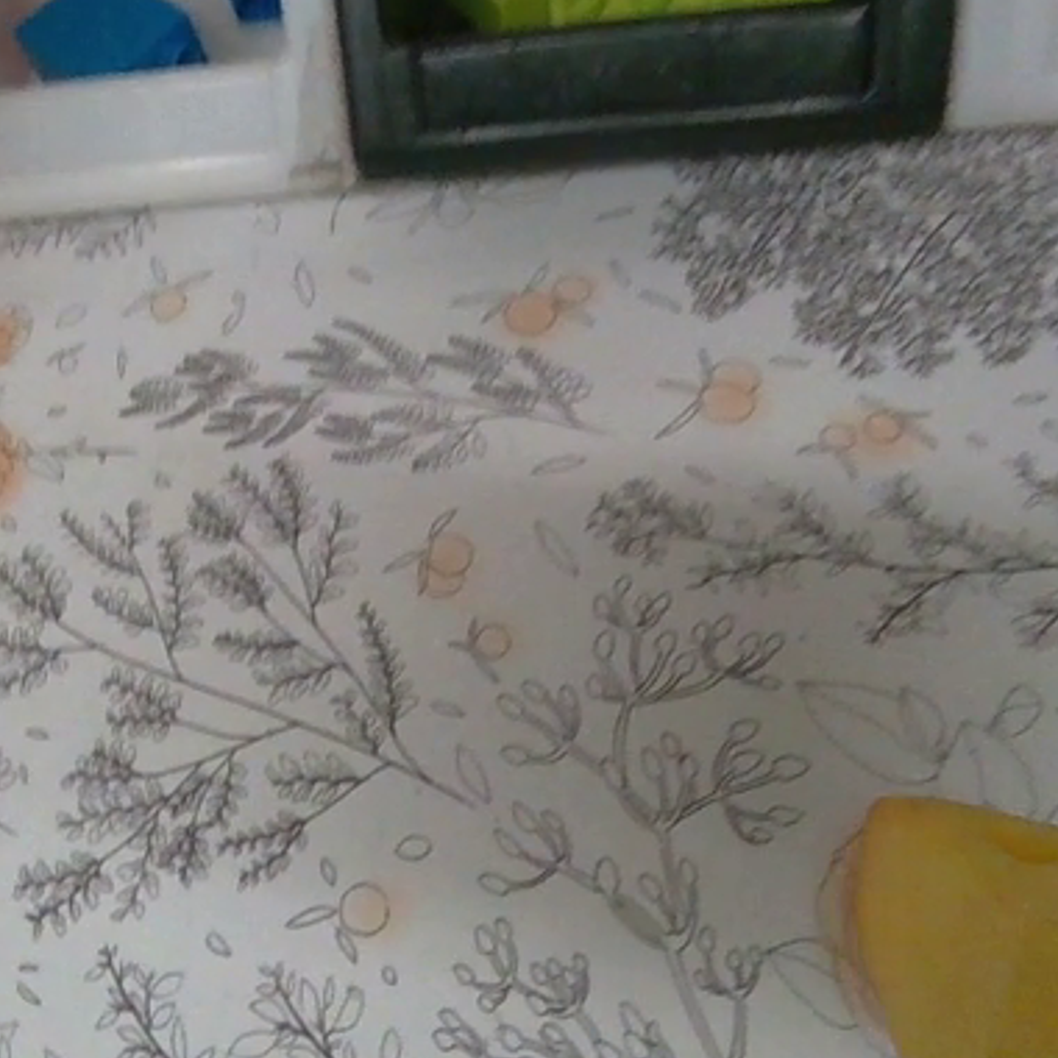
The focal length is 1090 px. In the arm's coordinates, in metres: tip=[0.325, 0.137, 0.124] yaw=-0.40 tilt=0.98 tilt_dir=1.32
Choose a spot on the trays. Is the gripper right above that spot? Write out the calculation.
Trays: pixel (104, 143)
Going straight down, the gripper lands at: (523, 966)
Error right in the image ≈ -0.077 m
Error up in the image ≈ 0.170 m
Image right, in the arm's axes = (cos(yaw), sin(yaw)) = (cos(-0.40), sin(-0.40)) = (0.921, -0.389)
Image up, in the arm's axes = (-sin(yaw), cos(yaw)) = (0.389, 0.921)
Move = error right · image right + error up · image up = -0.077 · (0.921, -0.389) + 0.170 · (0.389, 0.921) = (-0.005, 0.187) m
New position = tip + move = (0.325, 0.137) + (-0.005, 0.187) = (0.320, 0.324) m
Length of the move = √((-0.005)² + 0.187²) = 0.187 m
Lined up (within 0.02 m)? 0.187 ≥ 0.02, so no
